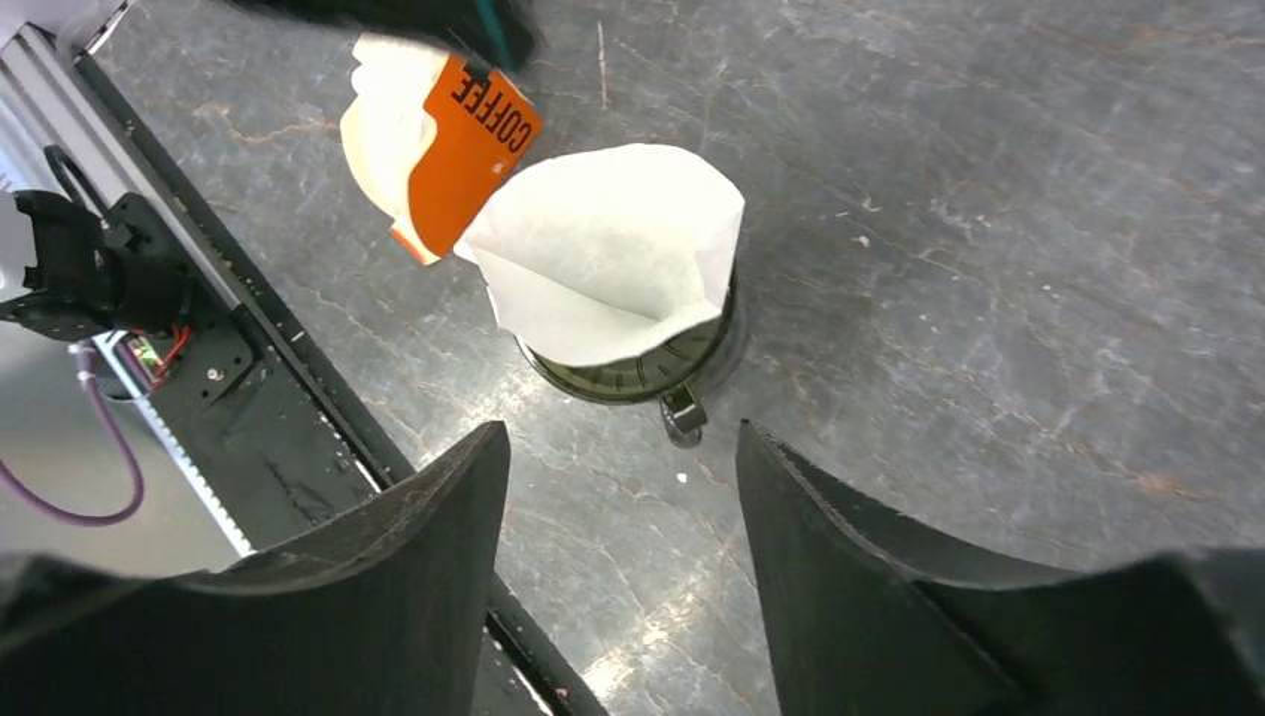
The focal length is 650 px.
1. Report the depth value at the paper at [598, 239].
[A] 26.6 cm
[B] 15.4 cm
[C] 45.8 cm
[A] 26.6 cm
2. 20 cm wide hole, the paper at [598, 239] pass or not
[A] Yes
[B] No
[A] Yes
